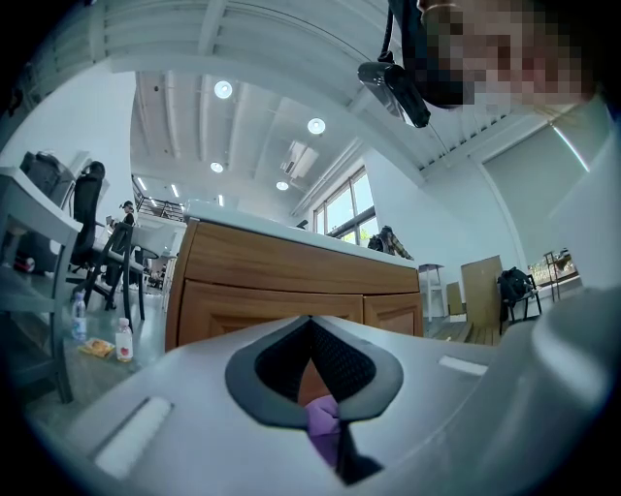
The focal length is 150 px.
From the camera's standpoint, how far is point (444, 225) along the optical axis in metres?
2.026

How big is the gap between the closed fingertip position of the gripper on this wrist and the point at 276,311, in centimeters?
9.0

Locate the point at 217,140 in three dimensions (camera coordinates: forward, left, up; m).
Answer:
(5.054, 4.057, 4.505)

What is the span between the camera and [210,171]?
605.1cm

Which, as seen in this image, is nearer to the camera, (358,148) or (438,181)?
(438,181)

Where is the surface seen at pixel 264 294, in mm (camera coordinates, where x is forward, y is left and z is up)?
(174, 57, -66)

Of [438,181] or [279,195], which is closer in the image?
[438,181]

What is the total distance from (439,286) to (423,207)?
4.982ft

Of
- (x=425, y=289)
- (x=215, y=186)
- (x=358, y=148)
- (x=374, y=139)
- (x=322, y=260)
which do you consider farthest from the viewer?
(x=215, y=186)

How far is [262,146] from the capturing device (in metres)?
5.387

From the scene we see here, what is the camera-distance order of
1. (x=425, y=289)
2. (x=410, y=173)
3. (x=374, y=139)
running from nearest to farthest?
1. (x=374, y=139)
2. (x=425, y=289)
3. (x=410, y=173)

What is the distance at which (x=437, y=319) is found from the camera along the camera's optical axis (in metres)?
1.594

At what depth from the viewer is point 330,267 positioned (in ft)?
0.779

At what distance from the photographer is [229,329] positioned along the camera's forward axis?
144 millimetres

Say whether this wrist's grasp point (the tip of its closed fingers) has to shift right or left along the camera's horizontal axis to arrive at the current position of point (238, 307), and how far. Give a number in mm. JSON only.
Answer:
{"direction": "left", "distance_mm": 92}

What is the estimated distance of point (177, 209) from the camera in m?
5.403

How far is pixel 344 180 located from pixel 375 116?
153.10 inches

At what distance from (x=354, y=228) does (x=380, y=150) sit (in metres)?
2.865

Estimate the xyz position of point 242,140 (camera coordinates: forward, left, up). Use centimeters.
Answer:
(508.5, 283.6, 427.5)

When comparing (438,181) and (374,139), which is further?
(438,181)

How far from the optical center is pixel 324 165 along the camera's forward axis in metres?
5.741

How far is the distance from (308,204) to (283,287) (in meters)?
7.259

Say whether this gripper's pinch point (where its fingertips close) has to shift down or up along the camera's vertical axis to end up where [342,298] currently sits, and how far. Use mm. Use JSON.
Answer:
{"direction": "down", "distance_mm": 40}

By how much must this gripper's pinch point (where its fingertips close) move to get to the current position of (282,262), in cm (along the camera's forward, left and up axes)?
(9.0, 4.5, 2.7)

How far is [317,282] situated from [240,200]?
25.017 feet

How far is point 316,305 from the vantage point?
20.5cm

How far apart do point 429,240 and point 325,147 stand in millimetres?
4799
